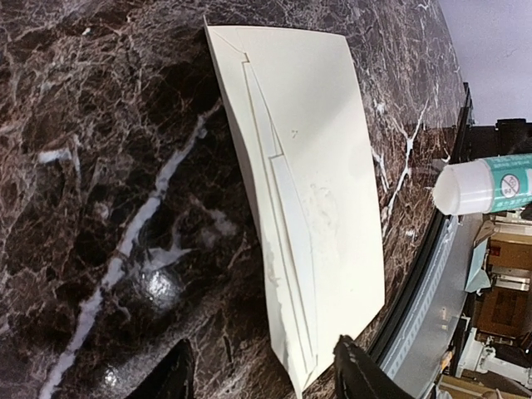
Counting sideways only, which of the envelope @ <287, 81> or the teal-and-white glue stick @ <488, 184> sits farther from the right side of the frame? the envelope
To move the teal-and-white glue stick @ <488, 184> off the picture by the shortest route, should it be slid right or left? right
